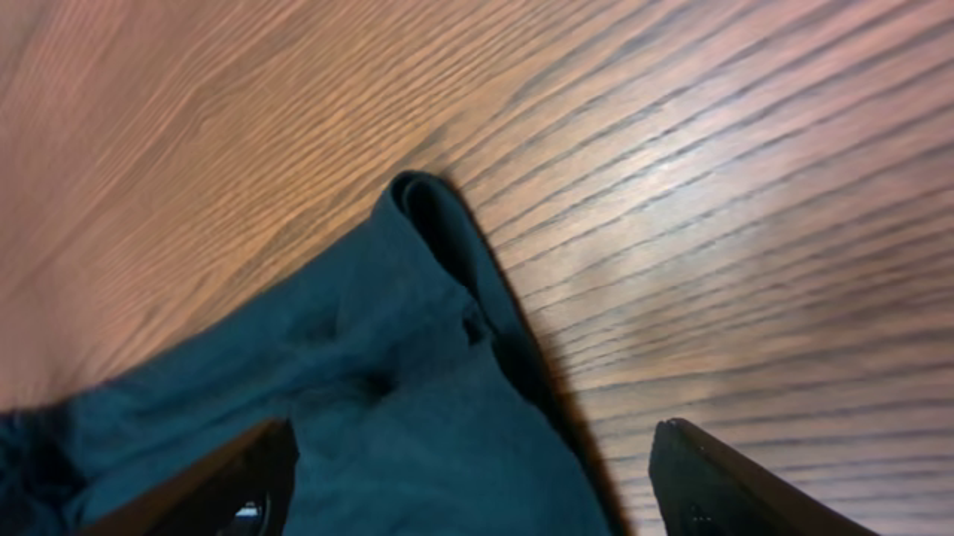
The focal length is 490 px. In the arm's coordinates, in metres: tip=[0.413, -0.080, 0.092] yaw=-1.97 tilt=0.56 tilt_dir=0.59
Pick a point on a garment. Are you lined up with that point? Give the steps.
Garment: pixel (379, 350)
Where the gripper would land: (597, 329)
Error right in the image ≈ -0.101 m
Error up in the image ≈ -0.023 m
Image right, in the arm's axes = (cos(yaw), sin(yaw)) = (cos(-1.97), sin(-1.97)) = (-0.389, -0.921)
Image up, in the arm's axes = (-sin(yaw), cos(yaw)) = (0.921, -0.389)
Move = error right × image right + error up × image up = -0.101 × (-0.389, -0.921) + (-0.023) × (0.921, -0.389) = (0.018, 0.102) m
Target = tip + move = (0.413, -0.080) + (0.018, 0.102) = (0.431, 0.022) m
Distance to move = √(0.018² + 0.102²) = 0.104 m
Lined up (within 0.02 m)? 0.104 ≥ 0.02, so no
